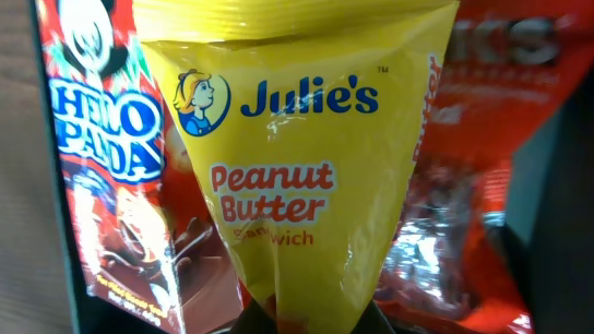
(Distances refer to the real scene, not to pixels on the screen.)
### How far is the spot at pixel [223, 147] away from the spot at pixel [333, 155]? No need to be exact. Spell it out.
two centimetres

### Depth reading at the spot at pixel [33, 55]? No need to be exact. Spell it out.
twenty-two centimetres

### What is the direct line distance between the spot at pixel [33, 55] and the spot at pixel [147, 165]? No need to be exact. Spell it out.
seventeen centimetres

### How far away from the viewer does the spot at pixel [223, 147] sit? No need to be exact. Spell it out.
seven centimetres

### Compute the depth of the spot at pixel [461, 279] in camera coordinates. No need to be exact. Spell it out.
fourteen centimetres

### quick check: the spot at pixel [298, 136] or the spot at pixel [147, 165] closer to cam?
the spot at pixel [298, 136]

### how far away is the spot at pixel [357, 154] from the camera in this shot
No need to be exact. Spell it out.
seven centimetres

